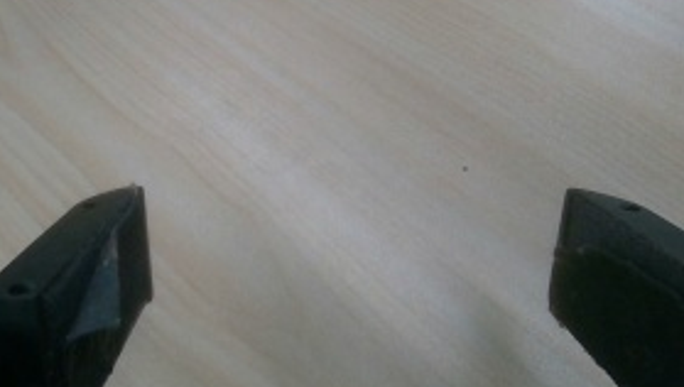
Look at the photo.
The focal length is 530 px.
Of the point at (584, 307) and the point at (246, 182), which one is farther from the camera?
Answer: point at (246, 182)
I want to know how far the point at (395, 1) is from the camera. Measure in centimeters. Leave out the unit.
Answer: 17.1
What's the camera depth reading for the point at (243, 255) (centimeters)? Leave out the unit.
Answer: 13.3
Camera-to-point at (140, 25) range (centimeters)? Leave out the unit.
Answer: 16.6
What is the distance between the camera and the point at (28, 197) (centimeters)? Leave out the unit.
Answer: 13.9
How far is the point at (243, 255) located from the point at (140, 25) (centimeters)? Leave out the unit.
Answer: 8.7
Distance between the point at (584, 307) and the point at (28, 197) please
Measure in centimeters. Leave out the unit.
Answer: 13.5
